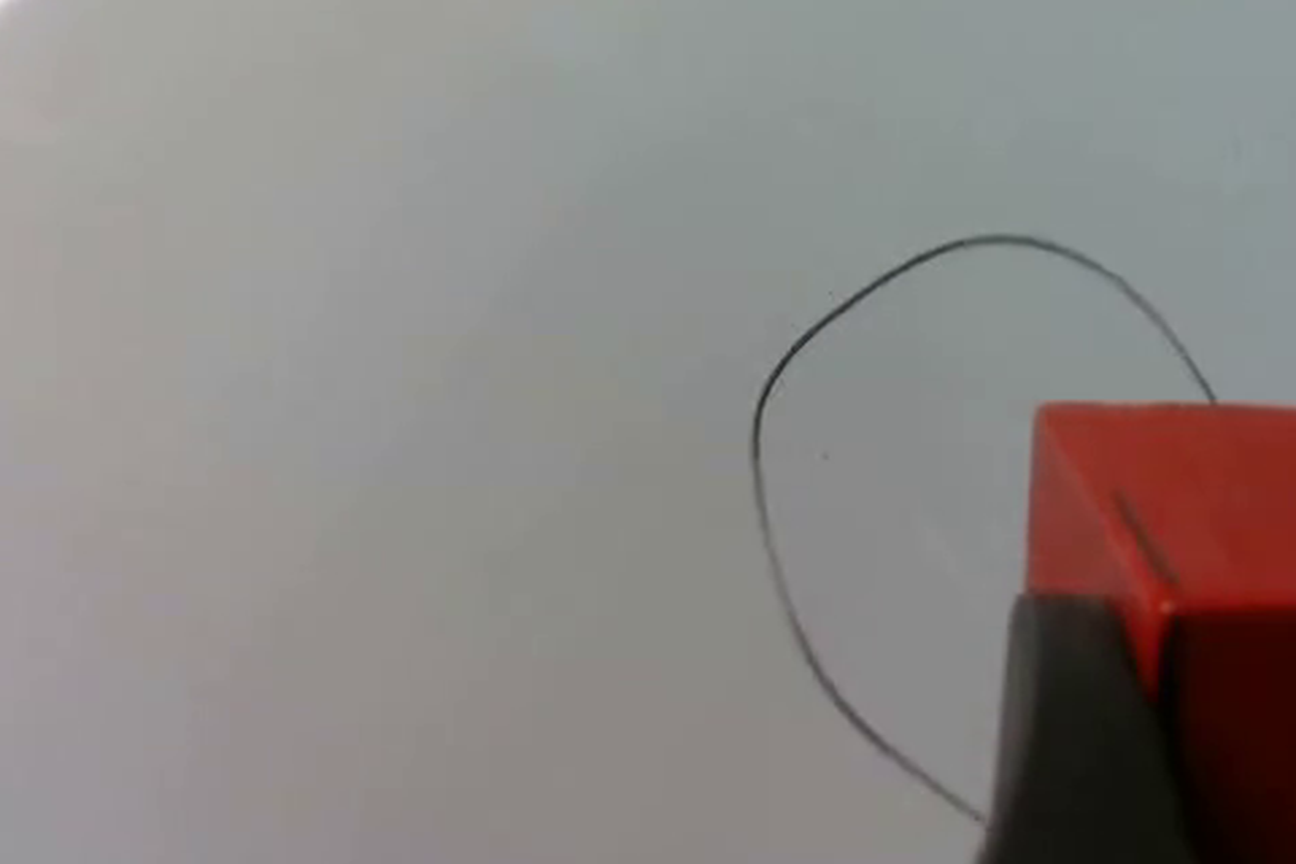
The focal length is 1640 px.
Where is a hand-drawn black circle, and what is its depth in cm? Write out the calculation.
Location: (876, 473)
Edge pixels: (829, 694), (1064, 247)
Apparent size = √((1064 − 829)² + (694 − 247)²) = 505 px
Physical size ≈ 11.2 cm
Distance from the camera = focal length × physical size ÷ apparent size = 1640 × 11.2 ÷ 505 = 36.4 cm
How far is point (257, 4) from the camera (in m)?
0.37
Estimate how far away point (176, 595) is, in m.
0.33
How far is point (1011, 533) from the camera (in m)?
0.35
